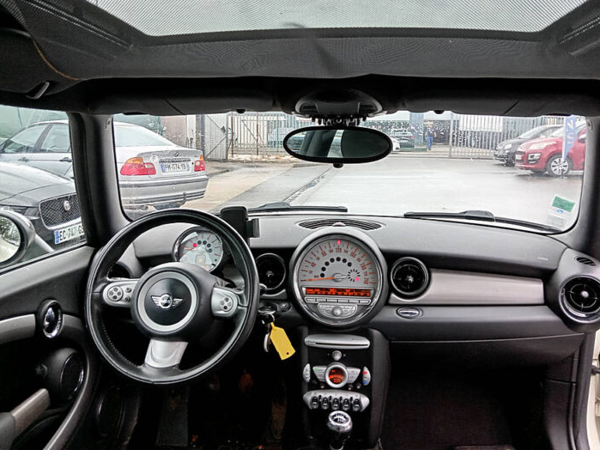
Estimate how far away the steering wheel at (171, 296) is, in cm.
108.3
